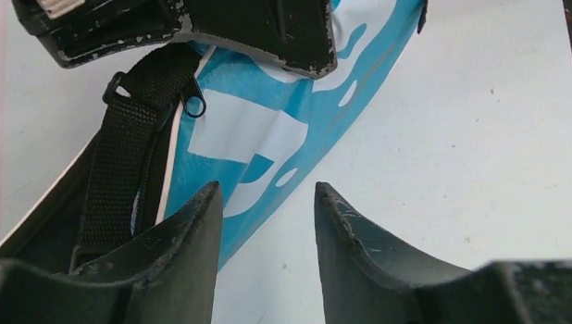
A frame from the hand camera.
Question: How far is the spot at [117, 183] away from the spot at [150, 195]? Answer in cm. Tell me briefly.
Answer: Somewhere around 1.4 centimeters.

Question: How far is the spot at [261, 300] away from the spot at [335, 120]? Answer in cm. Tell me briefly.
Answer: Somewhere around 23.4 centimeters.

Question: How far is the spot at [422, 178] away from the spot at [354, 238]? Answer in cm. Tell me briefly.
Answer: Somewhere around 26.2 centimeters.

